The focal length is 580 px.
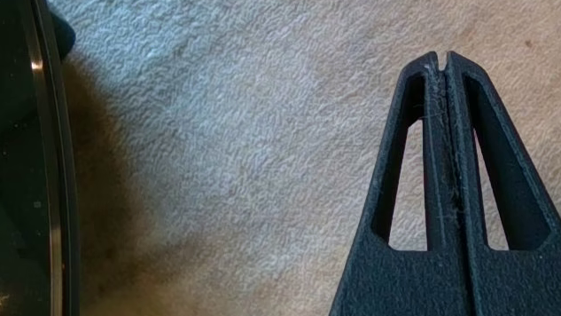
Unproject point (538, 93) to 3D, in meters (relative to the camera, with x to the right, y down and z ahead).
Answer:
(0.289, -0.070, 0.613)

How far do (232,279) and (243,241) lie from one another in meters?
0.042

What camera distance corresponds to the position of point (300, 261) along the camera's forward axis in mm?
662

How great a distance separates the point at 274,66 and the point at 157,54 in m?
0.133

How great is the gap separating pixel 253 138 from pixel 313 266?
0.156 m

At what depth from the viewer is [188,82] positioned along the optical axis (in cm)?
68.1

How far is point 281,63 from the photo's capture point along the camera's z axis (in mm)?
662

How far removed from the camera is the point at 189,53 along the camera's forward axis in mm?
680

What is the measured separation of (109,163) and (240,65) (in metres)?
0.182

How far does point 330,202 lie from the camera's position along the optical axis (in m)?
0.655

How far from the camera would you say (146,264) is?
0.692m

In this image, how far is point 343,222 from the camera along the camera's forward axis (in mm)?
654

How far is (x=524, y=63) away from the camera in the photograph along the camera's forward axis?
0.615m

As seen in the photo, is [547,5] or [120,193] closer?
[547,5]

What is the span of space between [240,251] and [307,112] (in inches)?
6.69

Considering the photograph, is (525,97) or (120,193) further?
(120,193)

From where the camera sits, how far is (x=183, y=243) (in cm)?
68.5

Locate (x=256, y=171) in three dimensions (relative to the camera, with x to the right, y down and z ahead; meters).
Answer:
(-0.024, 0.015, 0.669)

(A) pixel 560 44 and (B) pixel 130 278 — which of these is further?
(B) pixel 130 278

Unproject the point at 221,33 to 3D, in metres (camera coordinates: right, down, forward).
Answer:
(-0.065, -0.141, 0.674)

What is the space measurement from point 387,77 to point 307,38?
0.333 ft
